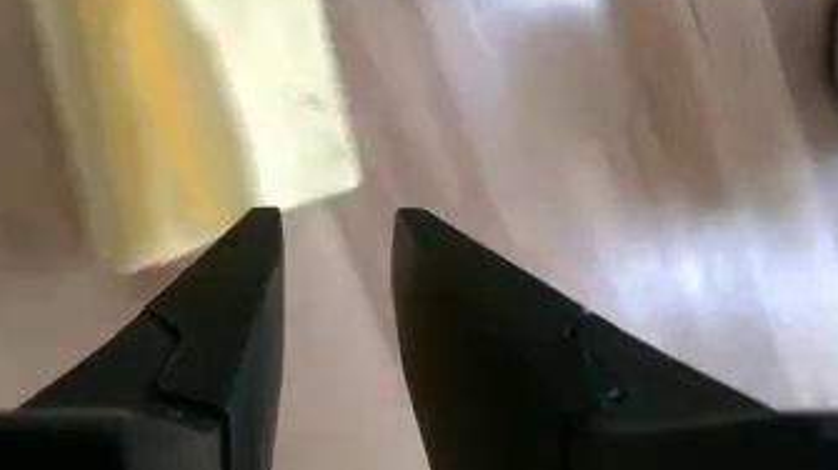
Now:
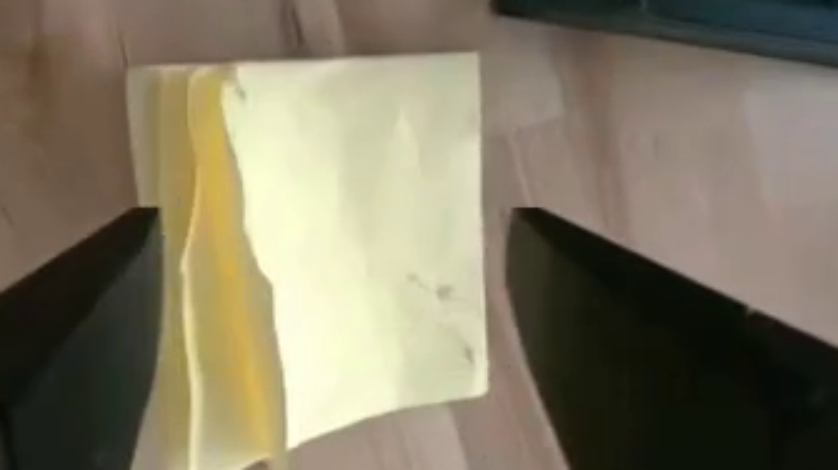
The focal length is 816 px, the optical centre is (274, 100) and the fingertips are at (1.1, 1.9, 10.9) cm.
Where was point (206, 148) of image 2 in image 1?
out of view
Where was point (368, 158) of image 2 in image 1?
out of view
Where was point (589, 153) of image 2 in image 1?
out of view
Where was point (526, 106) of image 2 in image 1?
out of view
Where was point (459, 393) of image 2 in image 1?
[339, 185]
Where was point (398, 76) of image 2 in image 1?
out of view
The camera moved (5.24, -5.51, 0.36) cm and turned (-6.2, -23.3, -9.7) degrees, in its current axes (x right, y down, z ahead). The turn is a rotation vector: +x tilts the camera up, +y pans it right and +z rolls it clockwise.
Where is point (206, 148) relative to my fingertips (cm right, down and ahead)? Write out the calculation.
Same point in image 1: out of view, so can't triangulate
Depth by eye ≈ 14.1 cm
Right of the camera = (x − centre x) × depth ÷ focal length = (206 − 274) × 14.1 ÷ 816 = -1.2 cm
Down from the camera = (y − centre y) × depth ÷ focal length = (148 − 100) × 14.1 ÷ 816 = 0.8 cm
Offset = (right, down, depth) − fingertips = (-1.2, 0.8, 14.1) − (1.1, 1.9, 10.9) = (-2.3, -1.1, 3.2) cm
Is that point where the fingertips would close? no
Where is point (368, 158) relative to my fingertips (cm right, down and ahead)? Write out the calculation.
Same point in image 1: out of view, so can't triangulate
Depth by eye ≈ 17.1 cm
Right of the camera = (x − centre x) × depth ÷ focal length = (368 − 274) × 17.1 ÷ 816 = 2.0 cm
Down from the camera = (y − centre y) × depth ÷ focal length = (158 − 100) × 17.1 ÷ 816 = 1.2 cm
Offset = (right, down, depth) − fingertips = (2.0, 1.2, 17.1) − (1.1, 1.9, 10.9) = (0.9, -0.7, 6.2) cm
Is that point where the fingertips would close? no
